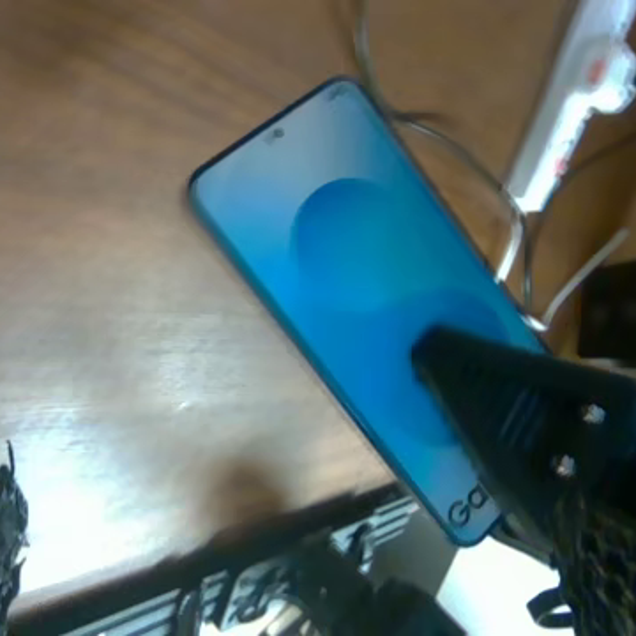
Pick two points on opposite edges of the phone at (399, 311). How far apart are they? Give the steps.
Actual size ≈ 7.2 cm
Opposite edges: (316, 370), (478, 256)
Size in pixels = sqrt((478 - 316)^2 + (370 - 256)^2) = 198 px
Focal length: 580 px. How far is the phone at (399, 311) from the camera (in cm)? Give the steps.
Distance from the camera = focal length * actual size / size in pixels = 580 * 7.2 / 198 = 21.1 cm
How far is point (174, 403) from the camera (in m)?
0.36
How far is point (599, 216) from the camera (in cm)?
76.4
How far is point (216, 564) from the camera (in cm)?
45.5
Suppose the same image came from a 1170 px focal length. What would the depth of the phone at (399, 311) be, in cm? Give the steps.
Distance from the camera = focal length * actual size / size in pixels = 1170 * 7.2 / 198 = 42.5 cm
